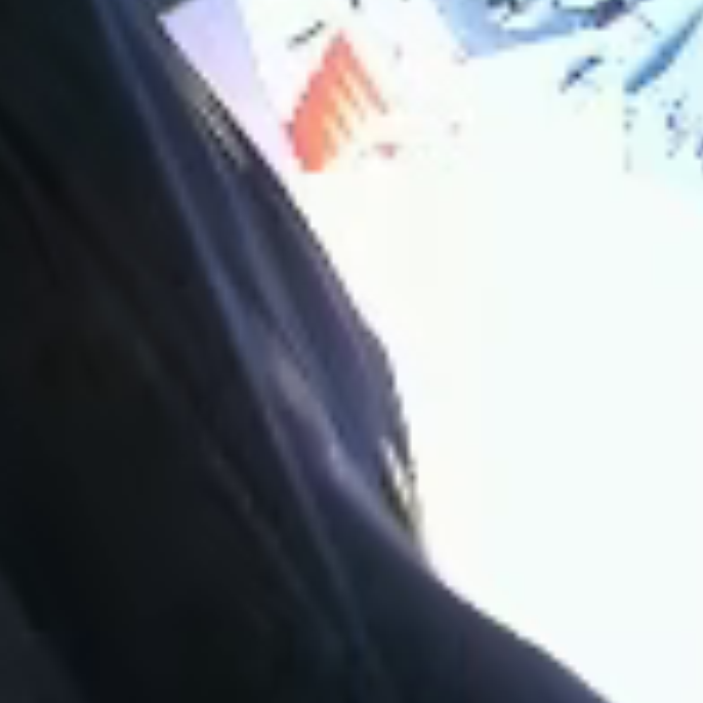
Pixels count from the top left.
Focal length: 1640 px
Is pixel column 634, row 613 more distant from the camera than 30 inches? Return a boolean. false
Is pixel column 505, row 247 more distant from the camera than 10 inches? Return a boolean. true
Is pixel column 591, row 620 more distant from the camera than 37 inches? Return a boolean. false
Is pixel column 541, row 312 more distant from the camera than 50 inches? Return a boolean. false
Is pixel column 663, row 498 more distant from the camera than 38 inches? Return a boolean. false
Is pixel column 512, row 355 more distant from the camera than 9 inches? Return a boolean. true
